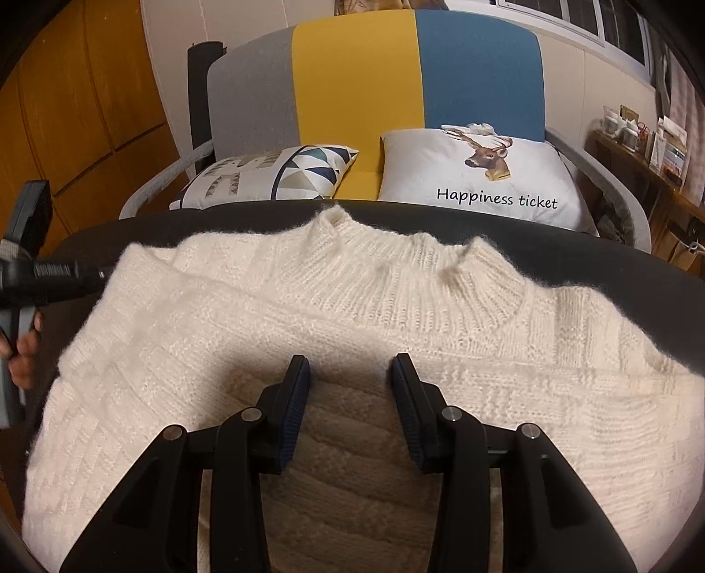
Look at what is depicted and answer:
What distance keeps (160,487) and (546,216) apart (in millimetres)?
634

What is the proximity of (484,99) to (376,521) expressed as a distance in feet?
2.71

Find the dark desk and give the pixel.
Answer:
[617,265]

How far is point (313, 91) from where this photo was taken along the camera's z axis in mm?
612

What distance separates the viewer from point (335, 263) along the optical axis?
0.546 feet

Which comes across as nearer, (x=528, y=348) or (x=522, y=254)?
(x=528, y=348)

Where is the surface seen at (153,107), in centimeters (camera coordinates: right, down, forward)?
(-99.7, -95.4, 84.9)

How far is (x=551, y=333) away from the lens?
0.12 meters

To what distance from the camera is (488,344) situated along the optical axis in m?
0.12

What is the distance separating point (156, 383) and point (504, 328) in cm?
18.4

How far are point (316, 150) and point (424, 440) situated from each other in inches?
27.40

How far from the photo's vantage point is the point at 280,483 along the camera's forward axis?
0.263 feet

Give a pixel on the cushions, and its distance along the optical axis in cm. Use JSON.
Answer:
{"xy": [485, 176], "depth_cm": 46.0}

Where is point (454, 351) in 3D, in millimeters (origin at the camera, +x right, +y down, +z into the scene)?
(51, 28, 121)

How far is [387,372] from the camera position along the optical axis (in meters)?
0.11

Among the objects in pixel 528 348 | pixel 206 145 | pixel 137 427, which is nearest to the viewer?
pixel 137 427

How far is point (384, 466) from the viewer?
8.4cm

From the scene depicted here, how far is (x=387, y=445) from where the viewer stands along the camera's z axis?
91 millimetres

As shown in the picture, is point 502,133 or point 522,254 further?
point 502,133
